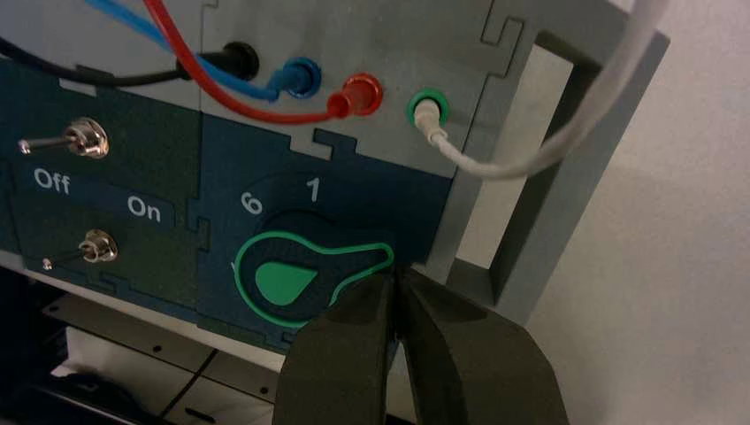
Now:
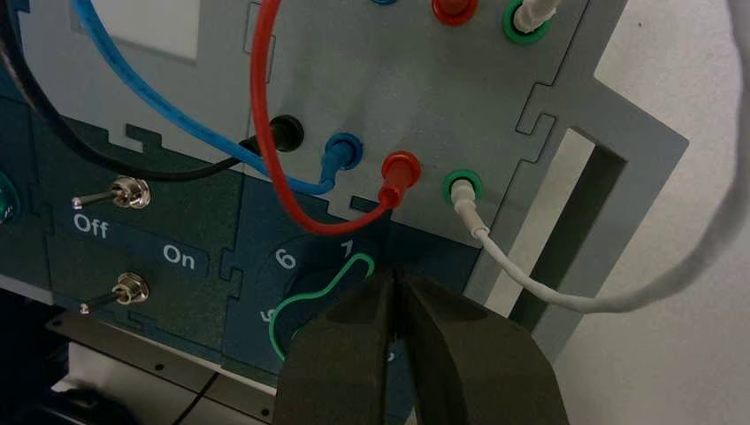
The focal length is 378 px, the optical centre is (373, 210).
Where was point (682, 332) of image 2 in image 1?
[679, 281]
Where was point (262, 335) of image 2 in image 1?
[232, 285]
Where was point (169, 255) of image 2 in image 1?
[134, 208]
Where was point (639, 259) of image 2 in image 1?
[632, 205]
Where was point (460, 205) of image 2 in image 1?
[420, 118]
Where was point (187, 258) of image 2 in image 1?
[152, 210]
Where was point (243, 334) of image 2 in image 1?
[216, 289]
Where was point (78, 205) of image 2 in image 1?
[26, 149]
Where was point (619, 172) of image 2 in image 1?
[594, 77]
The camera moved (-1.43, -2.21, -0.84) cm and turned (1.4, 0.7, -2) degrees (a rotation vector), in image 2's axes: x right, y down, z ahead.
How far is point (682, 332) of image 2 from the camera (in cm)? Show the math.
In image 1: (679, 281)
Lens distortion: small
Without the rotation = (679, 281) rotated by (-1.4, -0.7, 2) degrees = (670, 300)
Parallax in y = 300 - 332 = -32 px
Pixels from centre = 300 - 210 = 90 px
Depth = (focal length * move down - pixels from centre * move ahead) / parallax = (378 * (-2.21) - 90 * (-0.84)) / (-32) = (-835.38 - (-75.6)) / (-32) = -759.78 / (-32) = 23.7 cm
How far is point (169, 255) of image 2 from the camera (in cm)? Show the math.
In image 1: (134, 208)
Lens distortion: small
Without the rotation = (134, 208) rotated by (-1.4, -0.7, 2) degrees = (128, 209)
Parallax in y = 209 - 255 = -46 px
Pixels from centre = 209 - 210 = -1 px
Depth = (focal length * move down - pixels from centre * move ahead) / parallax = (378 * (-2.21) - (-1) * (-0.84)) / (-46) = (-835.38 - 0.84) / (-46) = -836.22 / (-46) = 18.2 cm
